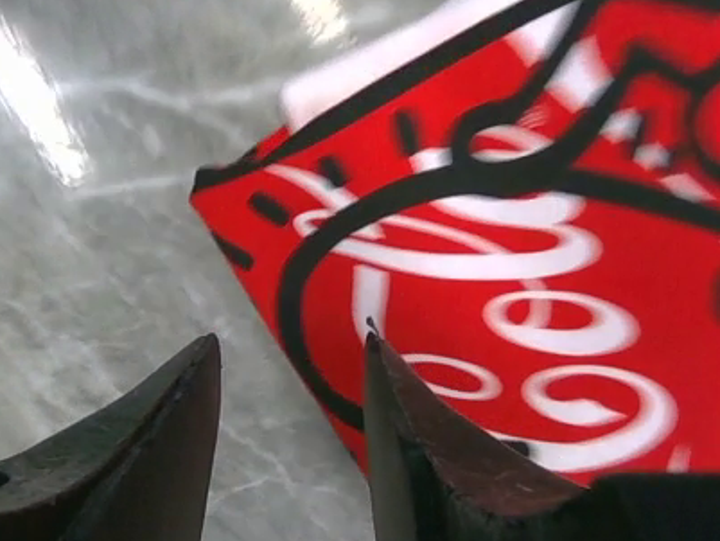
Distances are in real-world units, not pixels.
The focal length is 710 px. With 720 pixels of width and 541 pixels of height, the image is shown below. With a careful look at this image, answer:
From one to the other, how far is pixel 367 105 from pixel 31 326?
4.82 inches

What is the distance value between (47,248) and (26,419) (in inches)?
2.22

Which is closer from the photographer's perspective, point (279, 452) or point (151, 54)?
point (151, 54)

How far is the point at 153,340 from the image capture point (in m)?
0.216

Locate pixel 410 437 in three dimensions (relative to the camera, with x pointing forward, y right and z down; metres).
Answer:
(0.093, 0.006, 0.022)

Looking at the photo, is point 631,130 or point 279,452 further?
point 279,452

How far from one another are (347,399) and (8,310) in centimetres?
10.6

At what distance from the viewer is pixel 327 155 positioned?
0.576ft

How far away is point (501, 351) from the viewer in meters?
0.195

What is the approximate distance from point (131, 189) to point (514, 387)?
123 millimetres

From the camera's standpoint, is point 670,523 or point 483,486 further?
point 483,486

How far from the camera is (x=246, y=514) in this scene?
233 mm

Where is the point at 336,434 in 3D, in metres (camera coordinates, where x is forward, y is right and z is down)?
(0.230, -0.008, 0.053)

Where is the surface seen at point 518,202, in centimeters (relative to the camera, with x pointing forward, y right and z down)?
(18.7, 4.1, -1.8)

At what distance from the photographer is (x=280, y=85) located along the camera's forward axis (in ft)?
0.665

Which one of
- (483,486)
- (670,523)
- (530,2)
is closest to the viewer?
(670,523)

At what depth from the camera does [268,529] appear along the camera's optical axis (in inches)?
9.26

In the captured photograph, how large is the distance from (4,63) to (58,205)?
4.2 cm

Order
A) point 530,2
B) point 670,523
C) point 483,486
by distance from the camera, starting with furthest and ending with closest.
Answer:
point 530,2 > point 483,486 > point 670,523

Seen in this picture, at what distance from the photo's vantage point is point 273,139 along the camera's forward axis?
19.2 centimetres

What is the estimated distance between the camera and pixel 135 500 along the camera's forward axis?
8.2 cm

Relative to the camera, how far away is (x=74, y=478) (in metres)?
0.075

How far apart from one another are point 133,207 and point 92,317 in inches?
1.44
